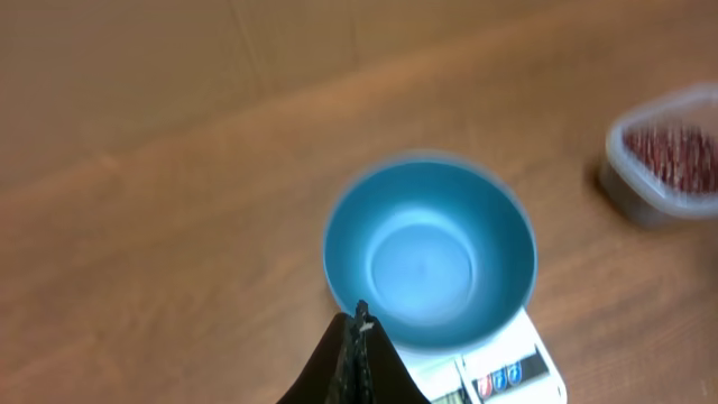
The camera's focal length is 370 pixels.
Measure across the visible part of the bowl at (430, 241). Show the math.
Physical span ≈ 16.4 cm
Edge pixels: (345, 193), (517, 311)
Span in the image = sqrt((517 - 345)^2 + (311 - 193)^2) = 209 px
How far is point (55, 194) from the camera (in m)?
0.47
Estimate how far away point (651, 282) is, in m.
0.36
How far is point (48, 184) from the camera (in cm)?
48.3
